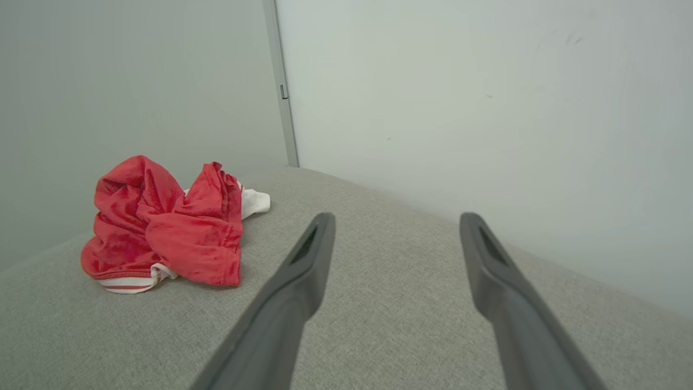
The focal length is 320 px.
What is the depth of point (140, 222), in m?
0.37
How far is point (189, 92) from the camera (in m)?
0.67
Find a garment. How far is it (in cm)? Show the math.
Pixel: (168, 229)
Endpoints: (95, 221), (241, 234)
Size in the image = sqrt((241 - 95)^2 + (234 - 221)^2) = 147 px
Actual size ≈ 16.0 cm
Depth = focal length * actual size / size in the image = 320 * 16.0 / 147 = 34.8 cm
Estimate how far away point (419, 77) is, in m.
0.59
